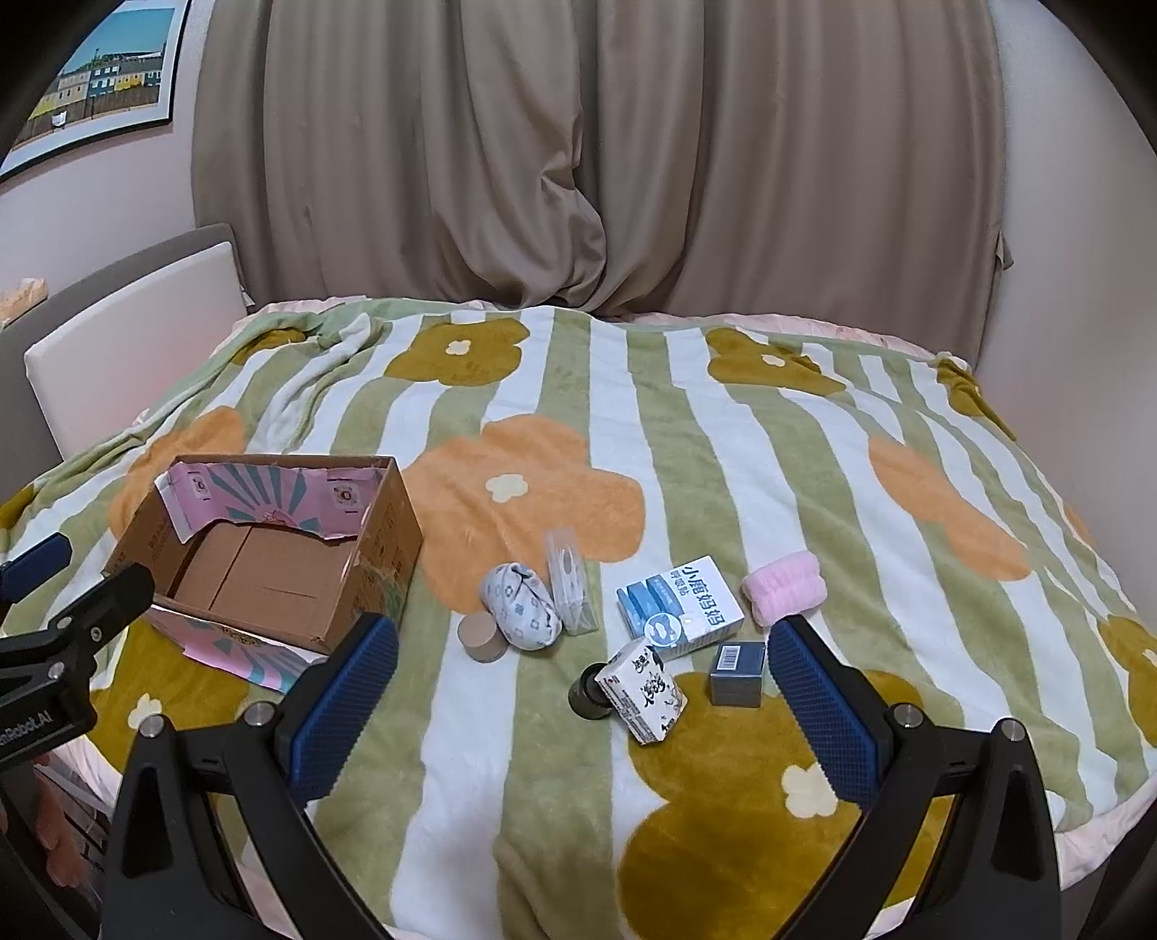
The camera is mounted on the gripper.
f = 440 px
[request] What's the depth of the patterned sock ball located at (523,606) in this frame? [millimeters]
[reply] 308 millimeters
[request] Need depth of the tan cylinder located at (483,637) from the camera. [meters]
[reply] 0.313 meters
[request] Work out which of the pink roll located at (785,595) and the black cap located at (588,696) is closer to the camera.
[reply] The black cap
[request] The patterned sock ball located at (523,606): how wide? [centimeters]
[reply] 4.6 centimeters
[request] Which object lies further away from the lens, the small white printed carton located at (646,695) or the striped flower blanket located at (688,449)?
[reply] The striped flower blanket
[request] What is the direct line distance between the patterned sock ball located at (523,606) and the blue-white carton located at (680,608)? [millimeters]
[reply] 120 millimeters
